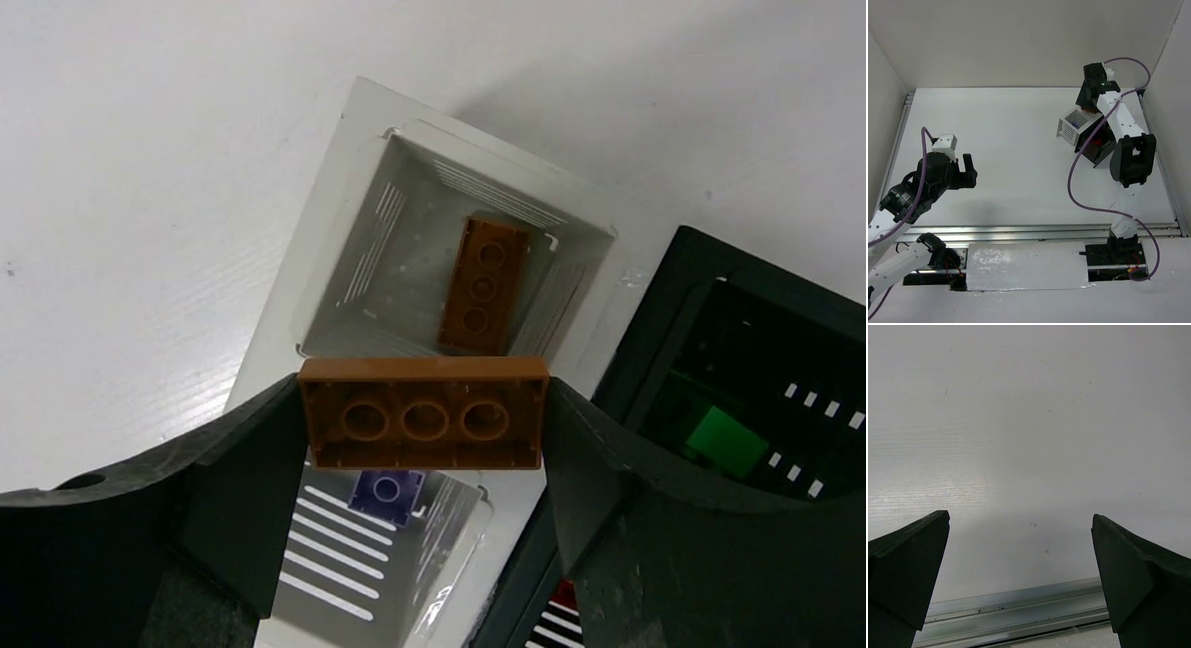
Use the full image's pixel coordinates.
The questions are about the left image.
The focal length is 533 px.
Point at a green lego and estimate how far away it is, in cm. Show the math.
Location: (722, 441)
Edges: (713, 462), (740, 425)
Size in the image = sqrt((740 - 713)^2 + (462 - 425)^2) = 46 px
Physical size: about 1.9 cm
Distance = focal length * physical size / size in the image = 533 * 1.9 / 46 = 22.0 cm
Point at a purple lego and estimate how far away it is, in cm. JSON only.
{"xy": [389, 491], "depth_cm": 26.5}
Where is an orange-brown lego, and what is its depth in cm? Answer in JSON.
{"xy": [422, 412], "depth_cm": 13.8}
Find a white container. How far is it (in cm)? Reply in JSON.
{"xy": [338, 175], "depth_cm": 16.0}
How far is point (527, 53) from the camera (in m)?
0.28
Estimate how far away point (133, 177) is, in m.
0.29
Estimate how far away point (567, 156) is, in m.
0.28
